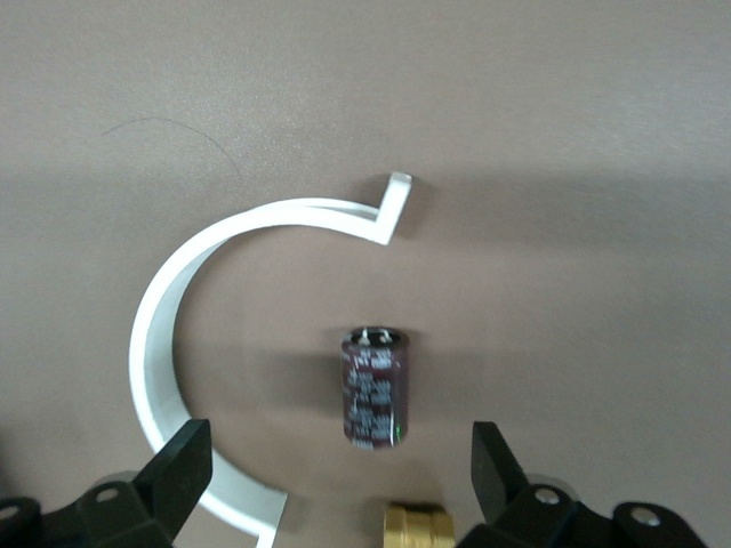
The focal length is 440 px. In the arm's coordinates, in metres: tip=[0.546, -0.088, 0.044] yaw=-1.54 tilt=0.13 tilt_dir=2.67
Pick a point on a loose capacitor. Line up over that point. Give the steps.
Loose capacitor: pixel (374, 388)
Spot straight below the gripper: (349, 411)
Offset right in the picture ≈ 0.011 m
Offset up in the picture ≈ 0.012 m
Picture right, in the arm's axes = (cos(yaw), sin(yaw)) = (cos(-1.54), sin(-1.54)) = (0.031, -1.000)
Picture up, in the arm's axes = (-sin(yaw), cos(yaw)) = (1.000, 0.031)
Move = offset right × picture right + offset up × picture up = 0.011 × (0.031, -1.000) + 0.012 × (1.000, 0.031) = (0.012, -0.011) m
New position = tip + move = (0.546, -0.088) + (0.012, -0.011) = (0.558, -0.099) m
Length of the move = √(0.012² + (-0.011)²) = 0.016 m
Lined up to begin with (within 0.02 m)? 0.016 < 0.02, so yes
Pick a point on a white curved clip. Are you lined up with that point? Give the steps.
White curved clip: pixel (167, 331)
Spot straight below the gripper: (349, 411)
Offset right in the picture ≈ -0.089 m
Offset up in the picture ≈ 0.028 m
Picture right, in the arm's axes = (cos(yaw), sin(yaw)) = (cos(-1.54), sin(-1.54)) = (0.031, -1.000)
Picture up, in the arm's axes = (-sin(yaw), cos(yaw)) = (1.000, 0.031)
Move = offset right × picture right + offset up × picture up = -0.089 × (0.031, -1.000) + 0.028 × (1.000, 0.031) = (0.025, 0.090) m
New position = tip + move = (0.546, -0.088) + (0.025, 0.090) = (0.571, 0.002) m
Length of the move = √(0.025² + 0.090²) = 0.093 m
Lined up (within 0.02 m)? 0.093 ≥ 0.02, so no
